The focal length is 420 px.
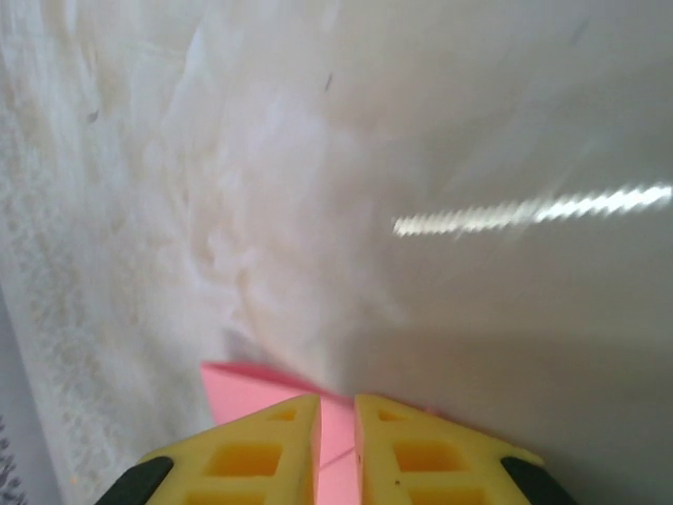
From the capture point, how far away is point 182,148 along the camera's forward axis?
0.128m

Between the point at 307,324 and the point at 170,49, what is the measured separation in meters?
0.090

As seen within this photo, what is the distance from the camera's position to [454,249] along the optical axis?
7.2 cm

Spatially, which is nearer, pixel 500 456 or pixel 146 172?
pixel 500 456

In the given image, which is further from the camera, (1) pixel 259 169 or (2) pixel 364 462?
(1) pixel 259 169

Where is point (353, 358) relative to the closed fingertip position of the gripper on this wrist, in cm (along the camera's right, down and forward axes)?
(0.3, -1.2, 0.2)

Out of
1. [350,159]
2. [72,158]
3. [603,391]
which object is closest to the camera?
[603,391]

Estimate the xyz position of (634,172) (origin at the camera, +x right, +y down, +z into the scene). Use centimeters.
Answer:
(3.8, -1.1, 5.2)

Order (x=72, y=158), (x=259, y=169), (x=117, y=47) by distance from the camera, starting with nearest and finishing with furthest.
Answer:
1. (x=259, y=169)
2. (x=117, y=47)
3. (x=72, y=158)

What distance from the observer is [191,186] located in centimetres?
12.9

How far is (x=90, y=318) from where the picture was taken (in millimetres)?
245

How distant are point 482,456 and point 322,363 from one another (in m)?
0.048

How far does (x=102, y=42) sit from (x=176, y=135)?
60 millimetres

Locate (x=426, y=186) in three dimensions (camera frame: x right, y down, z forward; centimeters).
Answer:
(1.6, -1.2, 7.3)

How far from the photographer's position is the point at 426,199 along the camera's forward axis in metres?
0.073

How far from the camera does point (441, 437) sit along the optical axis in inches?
2.74

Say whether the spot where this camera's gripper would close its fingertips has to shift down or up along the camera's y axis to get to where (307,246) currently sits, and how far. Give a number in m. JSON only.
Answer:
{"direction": "up", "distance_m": 0.038}

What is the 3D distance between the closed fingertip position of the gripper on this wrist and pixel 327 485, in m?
0.029

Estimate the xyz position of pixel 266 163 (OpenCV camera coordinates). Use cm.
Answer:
(-1.7, -2.3, 10.1)

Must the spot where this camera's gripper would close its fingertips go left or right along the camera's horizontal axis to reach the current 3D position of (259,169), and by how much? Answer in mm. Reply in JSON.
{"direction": "left", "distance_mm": 20}

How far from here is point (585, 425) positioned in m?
0.063

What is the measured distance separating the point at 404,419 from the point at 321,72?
0.070m

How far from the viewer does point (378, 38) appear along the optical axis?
0.239 ft

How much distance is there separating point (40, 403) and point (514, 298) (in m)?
0.608

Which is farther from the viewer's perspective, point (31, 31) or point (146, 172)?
point (31, 31)

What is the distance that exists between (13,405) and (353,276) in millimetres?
679

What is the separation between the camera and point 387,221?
8.0cm
